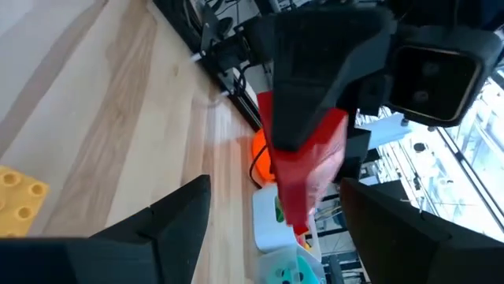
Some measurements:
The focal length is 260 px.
### The gripper tips — how far from the yellow brick at pixel (24, 192) in cm? Leave out the unit.
16.6

